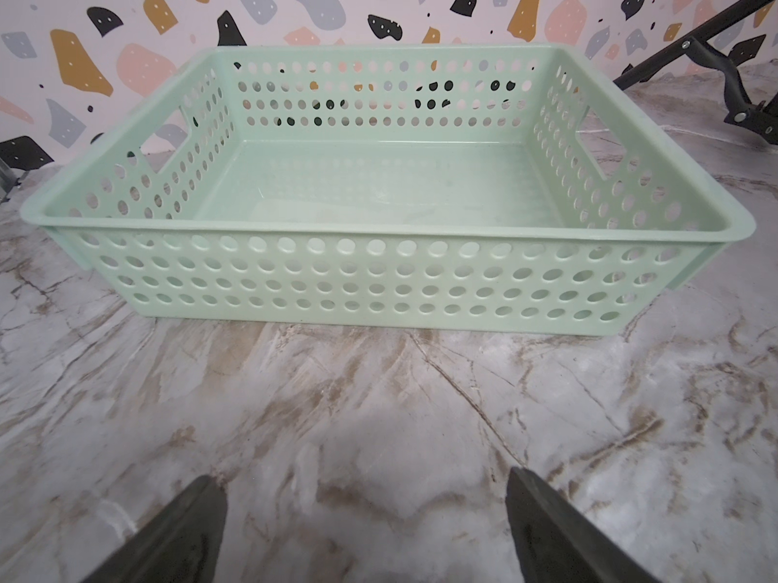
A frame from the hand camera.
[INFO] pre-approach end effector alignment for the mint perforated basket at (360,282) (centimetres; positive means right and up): [0, 2]
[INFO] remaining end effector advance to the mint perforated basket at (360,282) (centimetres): 10
